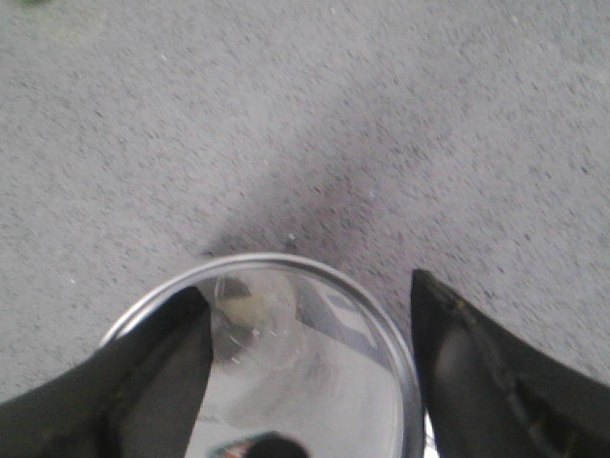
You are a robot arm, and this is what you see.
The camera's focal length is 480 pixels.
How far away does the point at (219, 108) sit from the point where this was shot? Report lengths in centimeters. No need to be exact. About 35 centimeters
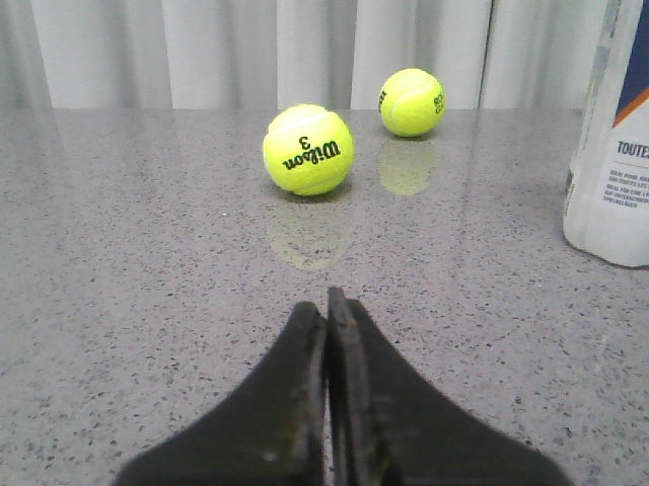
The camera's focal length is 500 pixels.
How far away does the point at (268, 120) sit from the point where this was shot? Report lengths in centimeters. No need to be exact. About 60 centimeters
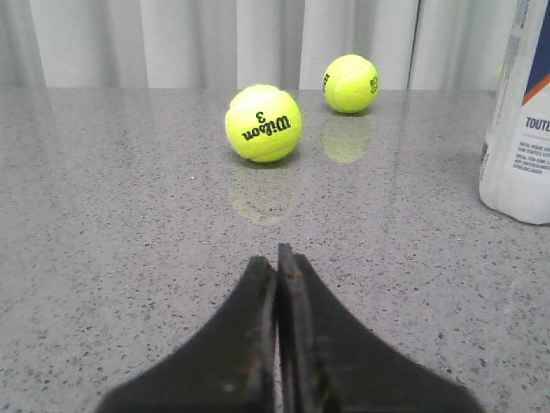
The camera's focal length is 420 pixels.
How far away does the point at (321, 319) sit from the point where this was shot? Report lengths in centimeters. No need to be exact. About 8 centimeters
